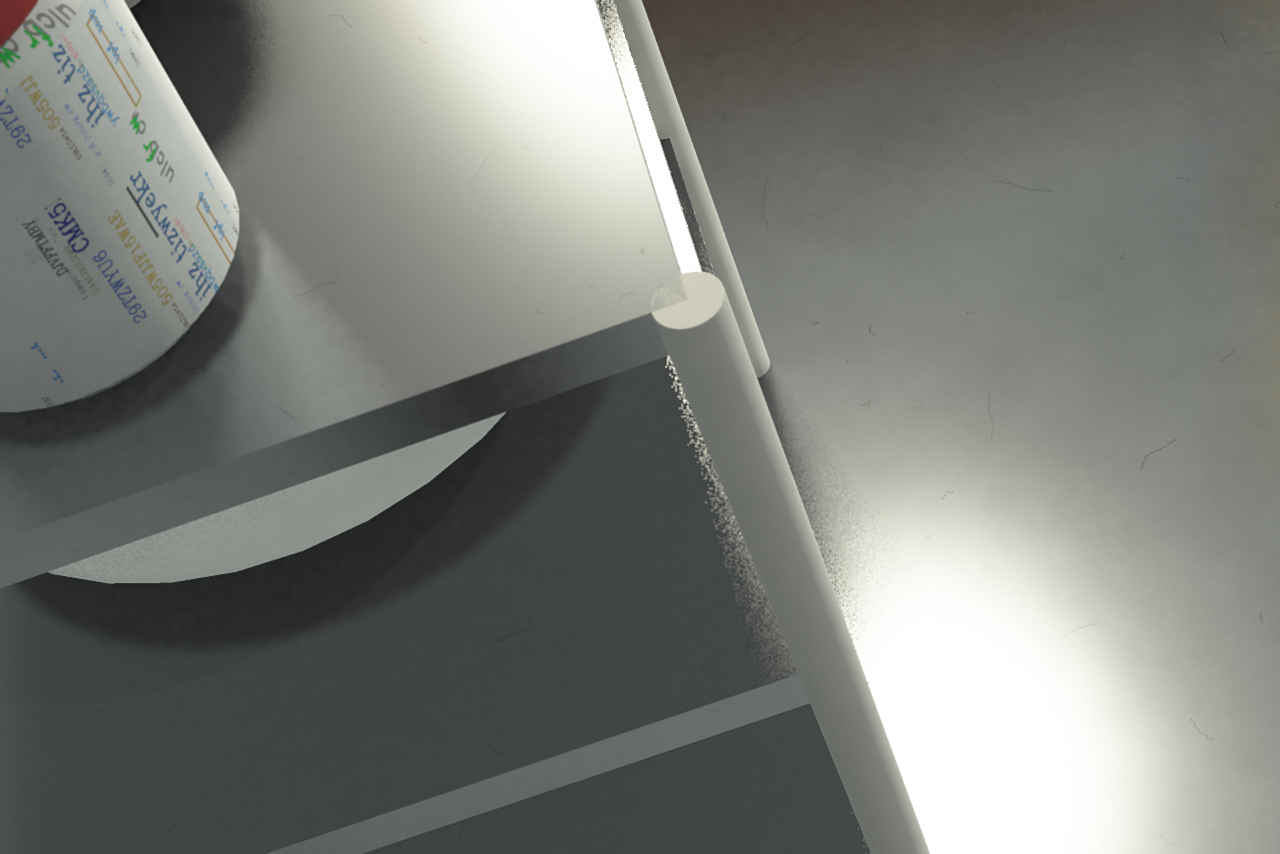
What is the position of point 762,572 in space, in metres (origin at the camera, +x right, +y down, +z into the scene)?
(0.028, 0.033, 0.521)

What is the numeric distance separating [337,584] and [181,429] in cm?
15.0

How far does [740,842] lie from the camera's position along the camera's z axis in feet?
2.274

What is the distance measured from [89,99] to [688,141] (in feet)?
1.573

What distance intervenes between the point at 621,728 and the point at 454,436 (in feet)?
0.332

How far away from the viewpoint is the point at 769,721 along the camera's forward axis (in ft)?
2.353

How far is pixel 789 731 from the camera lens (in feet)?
2.339

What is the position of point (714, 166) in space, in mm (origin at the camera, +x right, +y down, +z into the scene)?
(36, -125, 1100)

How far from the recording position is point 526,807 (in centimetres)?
72.2

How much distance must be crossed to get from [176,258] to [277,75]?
81mm

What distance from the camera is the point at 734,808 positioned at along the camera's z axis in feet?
2.300

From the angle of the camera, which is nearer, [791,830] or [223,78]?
[223,78]

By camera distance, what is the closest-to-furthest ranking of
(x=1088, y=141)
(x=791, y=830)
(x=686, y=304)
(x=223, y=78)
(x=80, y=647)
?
(x=686, y=304)
(x=223, y=78)
(x=80, y=647)
(x=791, y=830)
(x=1088, y=141)

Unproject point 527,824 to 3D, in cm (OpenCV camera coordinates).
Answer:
(-3.5, 12.4, 71.8)

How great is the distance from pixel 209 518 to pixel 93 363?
16.0 cm

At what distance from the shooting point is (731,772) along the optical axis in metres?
0.709

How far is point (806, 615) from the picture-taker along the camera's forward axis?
0.531 metres

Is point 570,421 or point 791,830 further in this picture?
point 791,830

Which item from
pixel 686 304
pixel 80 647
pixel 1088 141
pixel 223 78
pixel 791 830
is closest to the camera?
pixel 686 304

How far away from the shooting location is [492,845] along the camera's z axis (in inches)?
28.20

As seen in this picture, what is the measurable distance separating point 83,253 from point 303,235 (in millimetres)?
59

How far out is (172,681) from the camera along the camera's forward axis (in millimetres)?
614
